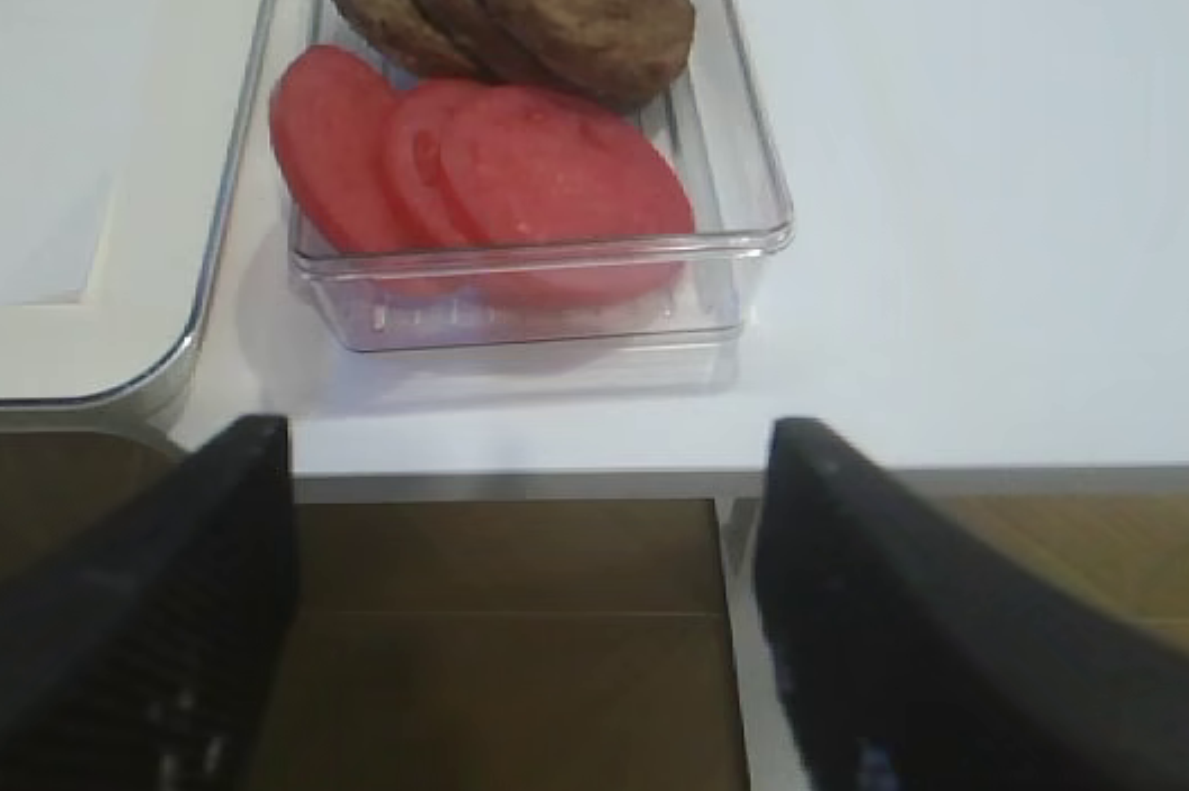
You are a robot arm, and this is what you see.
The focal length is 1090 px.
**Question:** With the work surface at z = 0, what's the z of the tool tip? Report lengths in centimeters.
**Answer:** about 16 cm

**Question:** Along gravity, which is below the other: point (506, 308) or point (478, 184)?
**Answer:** point (506, 308)

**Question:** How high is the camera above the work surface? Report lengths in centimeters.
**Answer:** about 27 cm

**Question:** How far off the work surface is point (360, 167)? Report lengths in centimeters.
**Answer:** about 5 cm

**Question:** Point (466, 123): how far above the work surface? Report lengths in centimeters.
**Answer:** about 4 cm

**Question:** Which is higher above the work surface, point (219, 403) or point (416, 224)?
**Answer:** point (416, 224)

